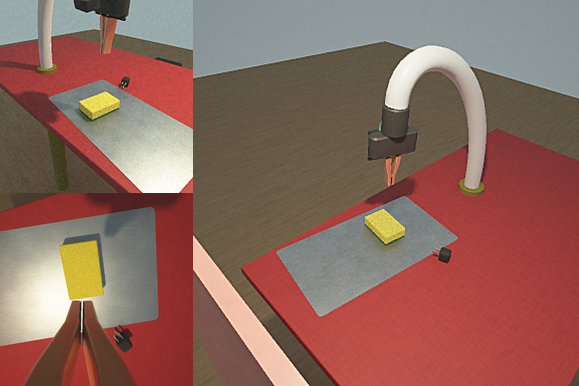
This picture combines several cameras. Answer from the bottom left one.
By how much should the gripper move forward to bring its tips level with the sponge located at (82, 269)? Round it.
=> About 15 centimetres.
